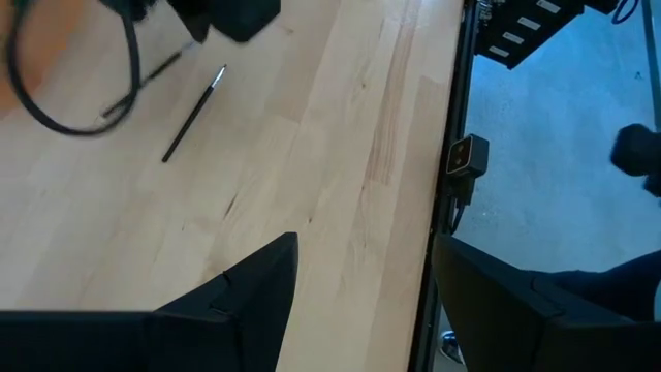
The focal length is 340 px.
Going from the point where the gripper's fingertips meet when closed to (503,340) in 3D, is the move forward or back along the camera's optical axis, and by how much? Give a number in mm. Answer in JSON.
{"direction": "back", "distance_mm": 40}

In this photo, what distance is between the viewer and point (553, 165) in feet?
5.318

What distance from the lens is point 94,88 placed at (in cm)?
36.3

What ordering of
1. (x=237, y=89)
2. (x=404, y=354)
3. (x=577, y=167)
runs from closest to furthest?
(x=404, y=354) < (x=237, y=89) < (x=577, y=167)

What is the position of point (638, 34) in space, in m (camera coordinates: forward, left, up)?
(2.133, -1.962, 0.994)

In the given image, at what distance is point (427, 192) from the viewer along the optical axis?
42.8 cm

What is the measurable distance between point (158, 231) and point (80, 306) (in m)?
0.092

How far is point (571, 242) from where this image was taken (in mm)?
1516

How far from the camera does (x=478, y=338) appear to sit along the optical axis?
7.9 cm

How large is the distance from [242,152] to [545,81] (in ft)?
6.414

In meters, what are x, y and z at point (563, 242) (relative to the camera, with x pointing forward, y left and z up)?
(1.505, -1.044, -0.241)

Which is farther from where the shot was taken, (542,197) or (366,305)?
(542,197)

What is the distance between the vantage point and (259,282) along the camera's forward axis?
70mm

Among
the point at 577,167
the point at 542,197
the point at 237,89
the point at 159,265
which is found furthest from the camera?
the point at 577,167

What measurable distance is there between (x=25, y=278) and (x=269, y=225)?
0.223 m

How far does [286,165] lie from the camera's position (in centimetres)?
39.1

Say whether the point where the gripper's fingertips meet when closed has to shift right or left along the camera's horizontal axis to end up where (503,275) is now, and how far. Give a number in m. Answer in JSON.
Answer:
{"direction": "right", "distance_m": 0.028}

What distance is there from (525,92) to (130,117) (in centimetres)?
186.5

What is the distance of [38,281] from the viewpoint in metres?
0.303

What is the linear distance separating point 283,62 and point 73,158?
0.258 m

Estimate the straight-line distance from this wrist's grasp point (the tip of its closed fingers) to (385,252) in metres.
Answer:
0.292

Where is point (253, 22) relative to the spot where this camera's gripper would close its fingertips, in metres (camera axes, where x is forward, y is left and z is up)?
(0.174, 0.079, 0.162)

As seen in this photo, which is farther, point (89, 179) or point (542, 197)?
point (542, 197)

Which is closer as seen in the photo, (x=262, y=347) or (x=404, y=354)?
(x=262, y=347)

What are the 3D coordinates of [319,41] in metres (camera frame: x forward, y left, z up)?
(0.454, 0.019, 0.201)

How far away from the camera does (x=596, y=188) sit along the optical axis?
5.407 ft

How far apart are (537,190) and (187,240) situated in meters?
1.638
